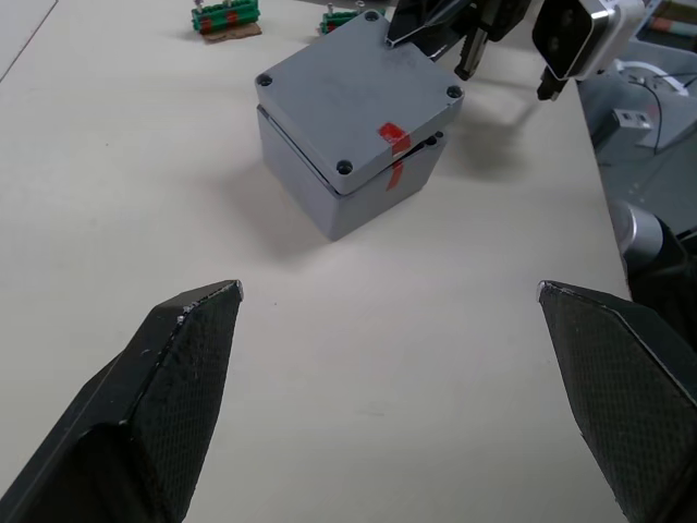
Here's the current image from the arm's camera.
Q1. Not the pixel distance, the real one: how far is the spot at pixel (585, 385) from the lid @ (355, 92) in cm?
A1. 16.7

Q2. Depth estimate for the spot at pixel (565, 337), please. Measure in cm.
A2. 9.0

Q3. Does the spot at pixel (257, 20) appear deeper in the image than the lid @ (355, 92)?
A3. yep

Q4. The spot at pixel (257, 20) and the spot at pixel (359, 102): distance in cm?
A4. 17.2

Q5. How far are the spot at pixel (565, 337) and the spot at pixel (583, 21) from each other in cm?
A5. 19.6

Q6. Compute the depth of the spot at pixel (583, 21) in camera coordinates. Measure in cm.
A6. 21.2

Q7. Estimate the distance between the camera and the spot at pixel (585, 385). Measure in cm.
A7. 8.2

